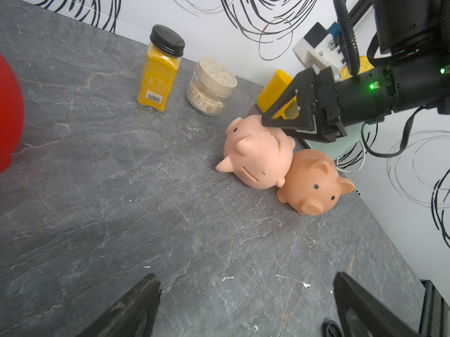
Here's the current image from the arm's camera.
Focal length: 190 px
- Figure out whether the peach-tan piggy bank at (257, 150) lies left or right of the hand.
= right
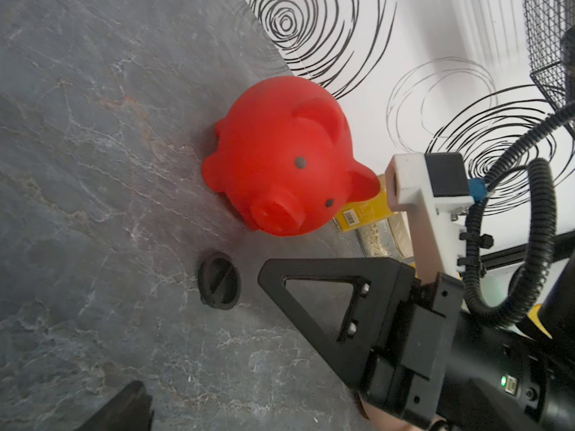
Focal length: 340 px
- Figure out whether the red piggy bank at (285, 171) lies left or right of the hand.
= left
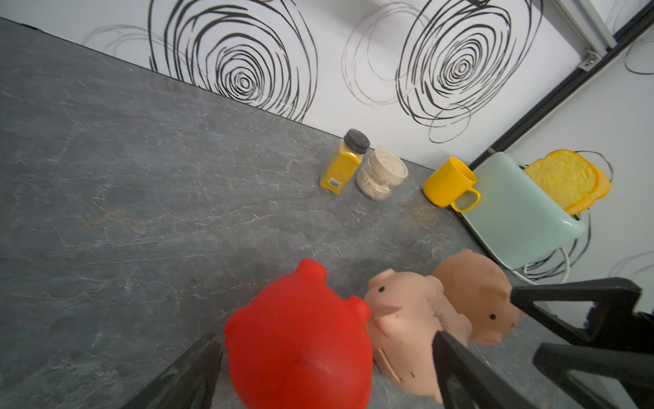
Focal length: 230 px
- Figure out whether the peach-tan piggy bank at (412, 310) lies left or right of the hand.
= right
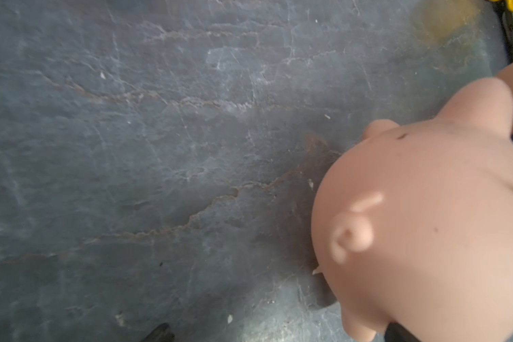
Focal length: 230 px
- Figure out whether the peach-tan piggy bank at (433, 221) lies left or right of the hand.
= right
